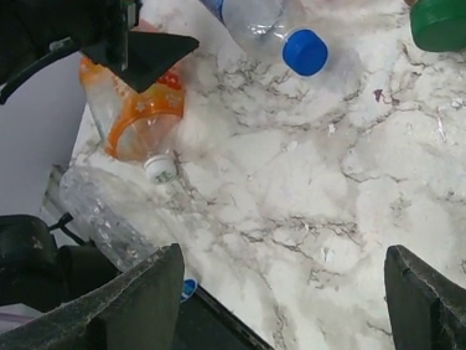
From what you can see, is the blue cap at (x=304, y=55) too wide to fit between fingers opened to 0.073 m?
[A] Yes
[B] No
[B]
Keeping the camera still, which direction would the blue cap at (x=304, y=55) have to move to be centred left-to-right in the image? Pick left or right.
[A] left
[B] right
[A]
